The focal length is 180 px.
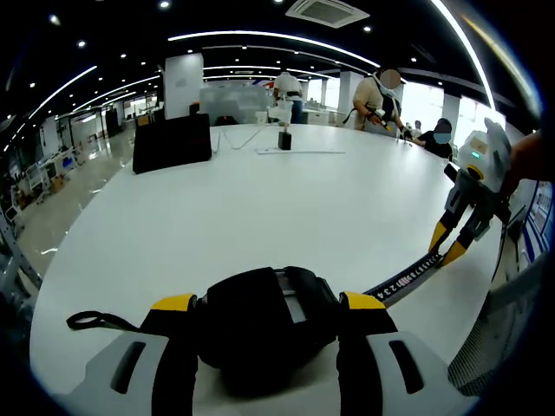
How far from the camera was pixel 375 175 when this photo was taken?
1.487ft

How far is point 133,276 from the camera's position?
0.163m

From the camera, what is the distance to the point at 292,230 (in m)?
0.251

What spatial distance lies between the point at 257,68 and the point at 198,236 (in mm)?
6588

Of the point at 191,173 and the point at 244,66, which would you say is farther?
the point at 244,66

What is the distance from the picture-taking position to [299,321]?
0.219ft

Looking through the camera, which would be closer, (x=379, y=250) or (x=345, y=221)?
(x=379, y=250)

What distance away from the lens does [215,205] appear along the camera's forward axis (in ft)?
0.963

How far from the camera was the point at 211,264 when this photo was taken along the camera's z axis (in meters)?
0.196

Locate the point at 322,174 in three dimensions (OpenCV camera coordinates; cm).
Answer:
(11.4, -8.7, 42.2)

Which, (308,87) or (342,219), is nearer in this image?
(342,219)

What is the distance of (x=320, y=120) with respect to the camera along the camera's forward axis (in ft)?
11.442

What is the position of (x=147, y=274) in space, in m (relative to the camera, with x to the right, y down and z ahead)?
(-0.149, 0.074, 0.170)

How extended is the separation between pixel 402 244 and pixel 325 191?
17.9 cm

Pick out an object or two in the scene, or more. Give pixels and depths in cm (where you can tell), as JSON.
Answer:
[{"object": "case", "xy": [270, 325]}, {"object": "blade", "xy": [407, 279], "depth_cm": 15.4}]

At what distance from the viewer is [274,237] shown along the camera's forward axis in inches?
9.40

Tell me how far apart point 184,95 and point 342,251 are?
5.304 metres

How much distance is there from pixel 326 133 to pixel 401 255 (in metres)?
0.895
